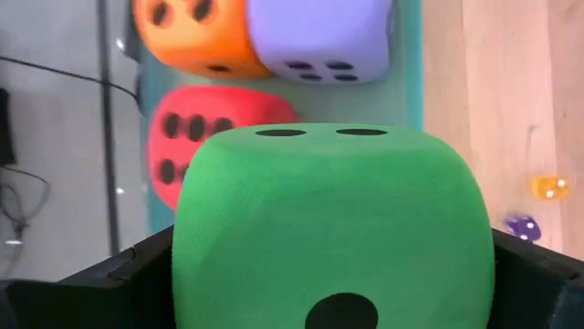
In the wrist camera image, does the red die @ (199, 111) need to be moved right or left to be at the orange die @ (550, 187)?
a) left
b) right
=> b
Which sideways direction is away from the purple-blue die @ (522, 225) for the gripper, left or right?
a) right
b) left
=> b
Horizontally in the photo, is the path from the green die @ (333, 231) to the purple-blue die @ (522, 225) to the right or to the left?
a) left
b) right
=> b
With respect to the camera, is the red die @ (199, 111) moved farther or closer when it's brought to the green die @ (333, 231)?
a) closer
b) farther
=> a
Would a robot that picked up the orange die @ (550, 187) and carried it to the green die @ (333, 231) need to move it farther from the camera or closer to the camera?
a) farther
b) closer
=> b
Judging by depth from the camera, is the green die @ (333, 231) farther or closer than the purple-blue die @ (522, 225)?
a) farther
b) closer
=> b
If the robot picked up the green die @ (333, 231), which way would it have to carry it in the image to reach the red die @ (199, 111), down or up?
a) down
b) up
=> b
